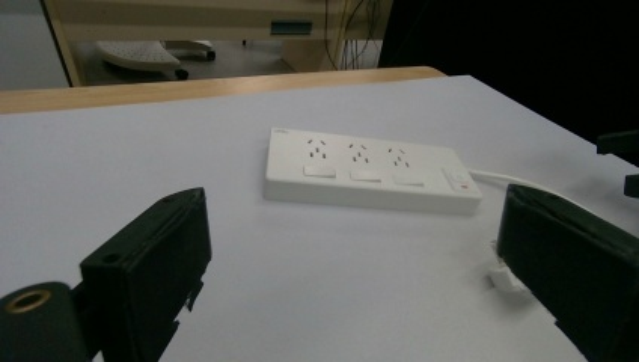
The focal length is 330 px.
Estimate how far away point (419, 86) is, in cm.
58.2
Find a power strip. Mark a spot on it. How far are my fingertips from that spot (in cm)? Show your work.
Where the fingertips would meet: pixel (347, 202), depth ≈ 11.4 cm
Power strip: pixel (327, 169), depth ≈ 30.7 cm
Ahead = object depth − fingertip depth = 30.7 − 11.4 = 19.3 cm
Right of the fingertips ≈ -0.2 cm
Down from the fingertips ≈ -1.8 cm
Total distance = √(ahead² + right² + down²) = √(19.3² + (-0.2)² + (-1.8)²) = 19.4 cm
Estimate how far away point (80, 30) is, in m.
1.154
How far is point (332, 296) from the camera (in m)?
0.236
